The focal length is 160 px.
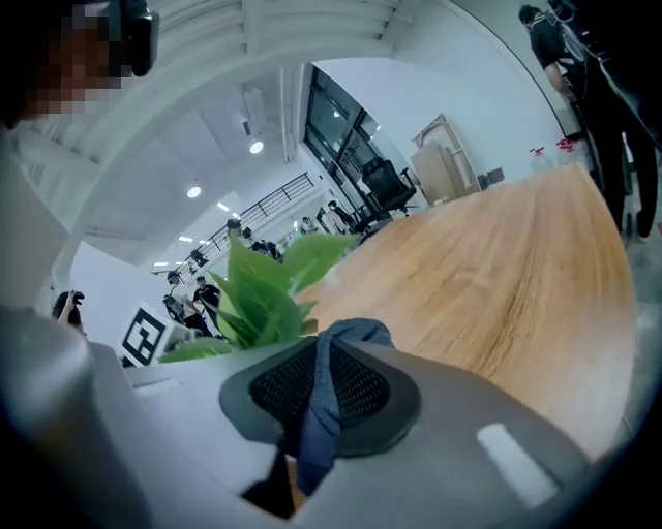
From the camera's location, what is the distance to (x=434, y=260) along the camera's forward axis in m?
0.32

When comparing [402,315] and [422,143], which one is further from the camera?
[422,143]

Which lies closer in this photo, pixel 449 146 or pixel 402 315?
pixel 402 315

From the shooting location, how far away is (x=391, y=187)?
2185mm

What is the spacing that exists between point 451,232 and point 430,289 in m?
0.23

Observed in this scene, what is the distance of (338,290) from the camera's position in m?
0.54

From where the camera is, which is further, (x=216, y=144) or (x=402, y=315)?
(x=216, y=144)

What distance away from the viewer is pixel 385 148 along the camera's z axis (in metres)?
3.11

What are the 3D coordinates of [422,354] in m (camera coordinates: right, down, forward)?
(0.120, 0.117, 0.162)

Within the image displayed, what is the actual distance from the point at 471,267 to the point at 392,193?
8.095 ft

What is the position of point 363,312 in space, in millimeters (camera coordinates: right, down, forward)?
(79, 110, 327)

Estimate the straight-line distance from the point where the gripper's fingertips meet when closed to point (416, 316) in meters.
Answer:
0.19

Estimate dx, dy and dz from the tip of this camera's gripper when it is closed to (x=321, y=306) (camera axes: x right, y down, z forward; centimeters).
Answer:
(-1.4, 9.6, 41.1)

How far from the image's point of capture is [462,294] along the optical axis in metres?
0.19

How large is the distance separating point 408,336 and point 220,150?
7125 millimetres

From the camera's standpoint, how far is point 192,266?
6204mm

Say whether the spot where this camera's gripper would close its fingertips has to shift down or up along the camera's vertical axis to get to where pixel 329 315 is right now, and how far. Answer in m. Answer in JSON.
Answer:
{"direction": "down", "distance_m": 0.093}

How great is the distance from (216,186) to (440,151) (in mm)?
7637

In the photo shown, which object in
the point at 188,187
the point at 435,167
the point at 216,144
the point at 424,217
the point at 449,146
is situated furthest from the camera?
the point at 188,187

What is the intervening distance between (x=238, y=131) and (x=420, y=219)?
660.2 centimetres

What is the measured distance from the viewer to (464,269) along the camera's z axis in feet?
0.74

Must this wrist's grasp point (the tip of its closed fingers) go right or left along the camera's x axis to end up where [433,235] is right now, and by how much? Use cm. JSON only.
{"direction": "right", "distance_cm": 33.3}

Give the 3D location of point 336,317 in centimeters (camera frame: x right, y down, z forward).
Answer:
(2.4, 13.9, 37.8)

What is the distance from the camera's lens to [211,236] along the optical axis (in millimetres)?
6499

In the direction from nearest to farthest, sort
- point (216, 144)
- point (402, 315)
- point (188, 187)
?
1. point (402, 315)
2. point (216, 144)
3. point (188, 187)

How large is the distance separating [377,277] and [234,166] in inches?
298.74

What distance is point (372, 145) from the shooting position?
11.031ft
